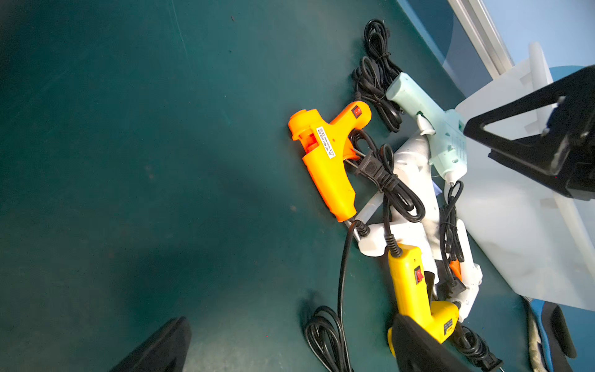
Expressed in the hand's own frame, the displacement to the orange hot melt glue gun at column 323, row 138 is 2.5cm right, 4.9cm up and 11.6cm forward.
